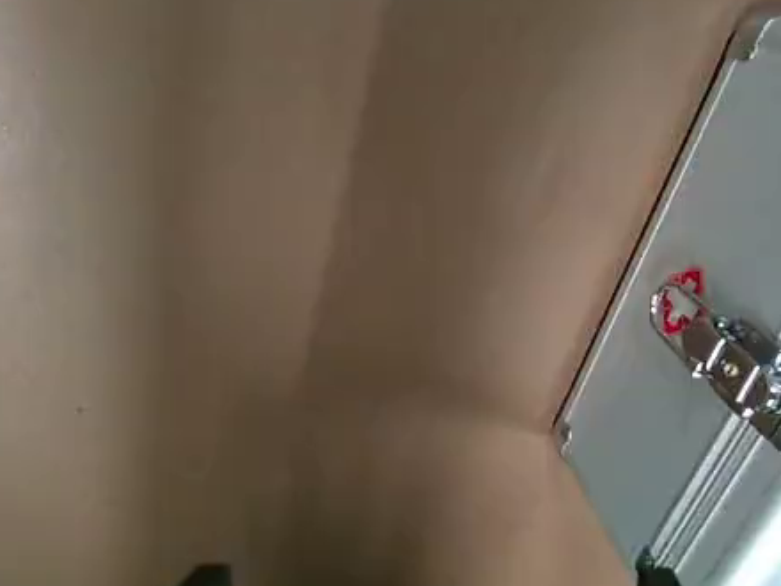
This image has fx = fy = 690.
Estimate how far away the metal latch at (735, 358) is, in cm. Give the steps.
Physical size ≈ 3.0 cm
Endpoints: (712, 386), (762, 328)
Size in the image = √((762 - 712)² + (386 - 328)²) = 77 px
Depth = focal length × physical size / size in the image = 690 × 3.0 / 77 = 26.9 cm
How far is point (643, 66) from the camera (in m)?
0.304
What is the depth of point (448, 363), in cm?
36.3
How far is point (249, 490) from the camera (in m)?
0.369
